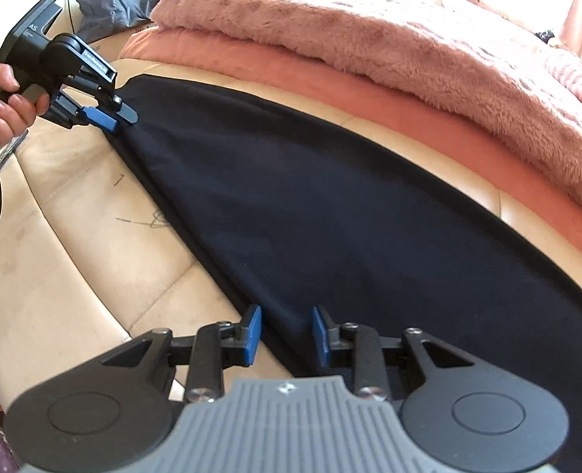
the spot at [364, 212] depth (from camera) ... 19.2 cm
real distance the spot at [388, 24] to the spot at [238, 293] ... 38.9 cm
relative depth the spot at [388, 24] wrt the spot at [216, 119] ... 4.4 cm
